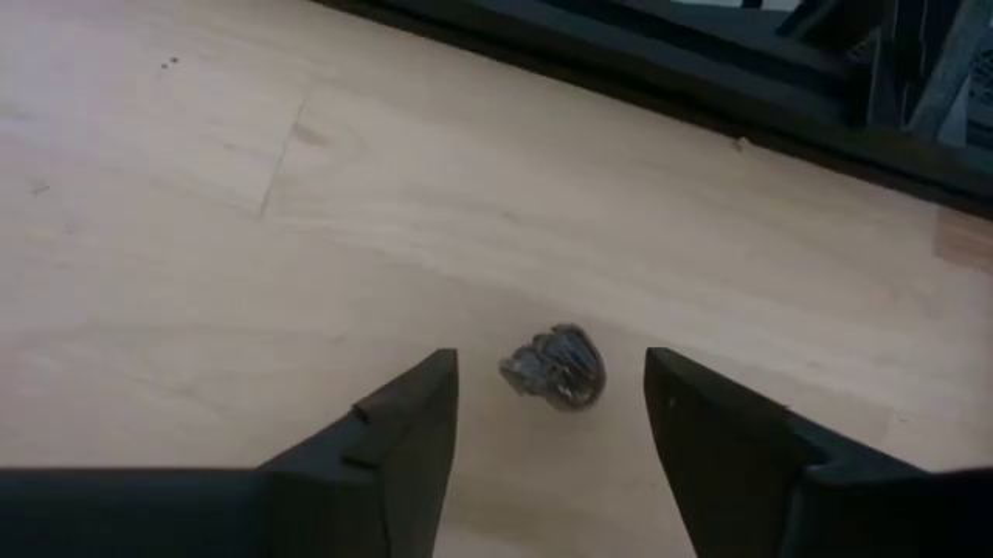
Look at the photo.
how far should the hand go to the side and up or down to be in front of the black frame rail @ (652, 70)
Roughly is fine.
32 millimeters right, 61 millimeters up
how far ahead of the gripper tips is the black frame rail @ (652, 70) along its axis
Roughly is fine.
54 millimeters
